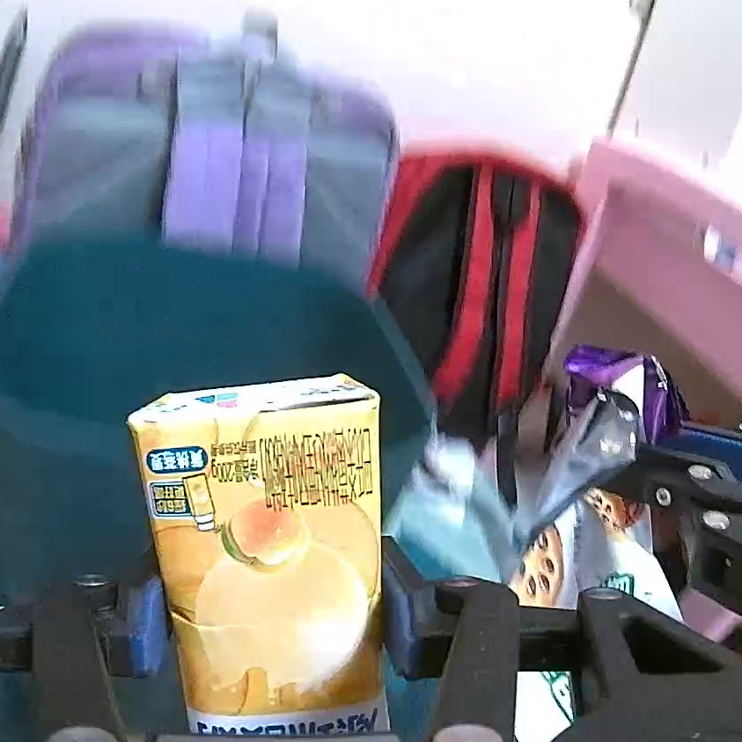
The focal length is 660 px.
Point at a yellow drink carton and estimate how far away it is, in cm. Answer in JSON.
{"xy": [260, 482], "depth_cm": 10.4}
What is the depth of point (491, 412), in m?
0.777
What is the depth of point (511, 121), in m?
0.713
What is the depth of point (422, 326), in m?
0.723
